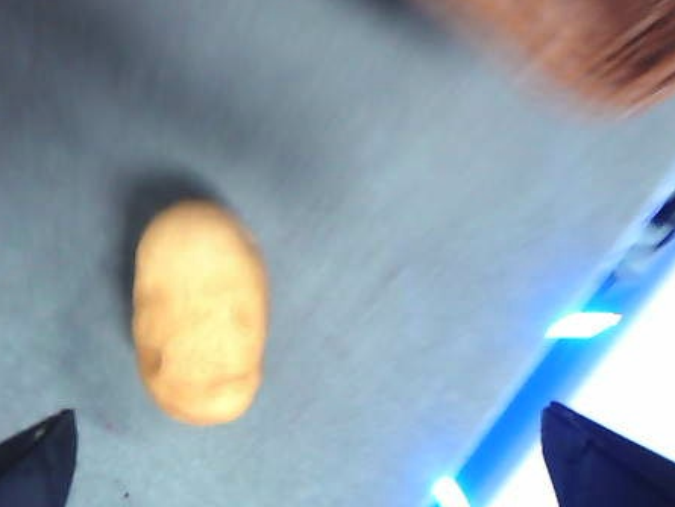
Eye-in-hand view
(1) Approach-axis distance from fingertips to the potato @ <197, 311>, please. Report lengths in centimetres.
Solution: approximately 15.4 cm
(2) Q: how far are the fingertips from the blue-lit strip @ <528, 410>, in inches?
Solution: approximately 10.0 in
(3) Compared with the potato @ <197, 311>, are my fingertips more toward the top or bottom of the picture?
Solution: bottom
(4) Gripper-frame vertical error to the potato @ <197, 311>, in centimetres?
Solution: down: 3.9 cm
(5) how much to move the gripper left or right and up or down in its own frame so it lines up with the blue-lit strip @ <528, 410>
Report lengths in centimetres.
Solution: right: 11.3 cm, down: 11.3 cm
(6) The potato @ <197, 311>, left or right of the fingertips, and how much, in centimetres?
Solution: left: 4.8 cm
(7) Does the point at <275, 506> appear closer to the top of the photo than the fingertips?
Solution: no
